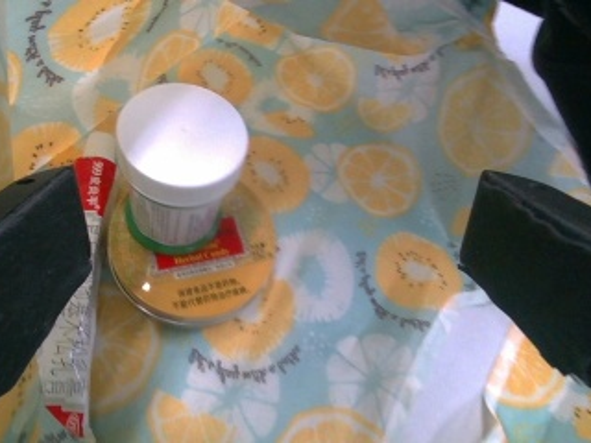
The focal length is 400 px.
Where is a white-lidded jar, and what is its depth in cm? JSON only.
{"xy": [180, 146], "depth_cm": 12.2}
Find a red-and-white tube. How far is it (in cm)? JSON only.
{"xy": [72, 340], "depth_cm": 15.3}
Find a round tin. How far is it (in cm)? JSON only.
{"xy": [198, 285], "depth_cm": 15.8}
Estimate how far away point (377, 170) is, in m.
0.233
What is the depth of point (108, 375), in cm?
15.7
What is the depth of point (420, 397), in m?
0.177
